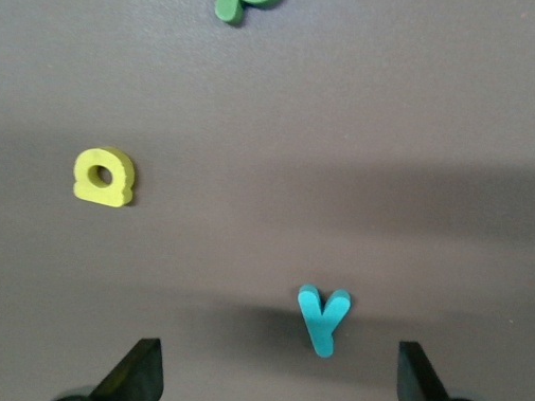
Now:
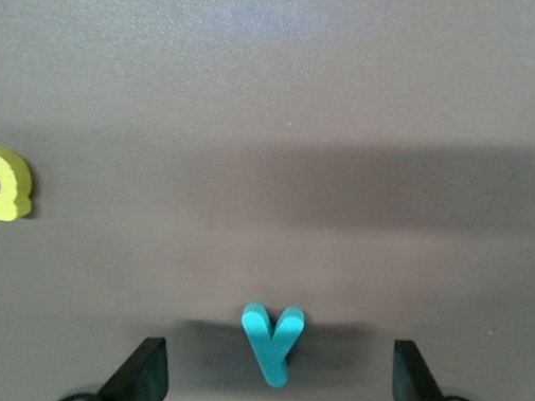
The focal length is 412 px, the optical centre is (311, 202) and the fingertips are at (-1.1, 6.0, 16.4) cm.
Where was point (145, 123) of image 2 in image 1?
[228, 131]
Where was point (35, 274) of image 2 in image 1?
[130, 252]
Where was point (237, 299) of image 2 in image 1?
[295, 280]
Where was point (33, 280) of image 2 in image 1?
[128, 257]
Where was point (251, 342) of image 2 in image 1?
[304, 316]
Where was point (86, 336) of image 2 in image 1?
[166, 306]
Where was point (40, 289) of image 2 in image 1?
[133, 264]
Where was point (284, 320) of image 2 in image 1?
[333, 300]
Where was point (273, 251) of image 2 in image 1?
[327, 241]
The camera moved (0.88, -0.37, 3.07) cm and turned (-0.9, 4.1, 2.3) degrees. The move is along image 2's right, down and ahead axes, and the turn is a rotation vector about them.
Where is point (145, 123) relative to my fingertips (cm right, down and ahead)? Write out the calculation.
In image 1: (228, 131)
Lens distortion: small
Corrected for the turn = (228, 131) rotated by (0.9, -4.1, -2.3) degrees = (194, 127)
Parallax in x = 194 - 145 = 49 px
Pixels from centre = 194 - 311 = -117 px
Depth = (focal length · move right - pixels from centre · move ahead) / parallax = (412 · 0.88 - (-117) · 3.07) / 49 = (362.56 - (-359.19)) / 49 = 721.75 / 49 = 14.7 cm
Right of the camera = (x - centre x) · depth / focal length = (145 - 311) · 14.7 / 412 = -5.9 cm
Down from the camera = (y - centre y) · depth / focal length = (123 - 202) · 14.7 / 412 = -2.8 cm
From the fingertips = (right, down, depth) - fingertips = (-5.9, -2.8, 14.7) - (-1.1, 6.0, 16.4) = (-4.8, -8.8, -1.7) cm
Would the fingertips close on that exact spot? no
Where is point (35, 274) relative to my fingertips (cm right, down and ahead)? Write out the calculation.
In image 1: (130, 252)
Lens distortion: small
Corrected for the turn = (130, 252) rotated by (0.9, -4.1, -2.3) degrees = (96, 255)
Parallax in x = 96 - 35 = 61 px
Pixels from centre = 96 - 311 = -215 px
Depth = (focal length · move right - pixels from centre · move ahead) / parallax = (412 · 0.88 - (-215) · 3.07) / 61 = (362.56 - (-660.05)) / 61 = 1022.61 / 61 = 16.8 cm
Right of the camera = (x - centre x) · depth / focal length = (35 - 311) · 16.8 / 412 = -11.3 cm
Down from the camera = (y - centre y) · depth / focal length = (274 - 202) · 16.8 / 412 = 2.9 cm
From the fingertips = (right, down, depth) - fingertips = (-11.3, 2.9, 16.8) - (-1.1, 6.0, 16.4) = (-10.2, -3.1, 0.4) cm
Would the fingertips close on that exact spot? no
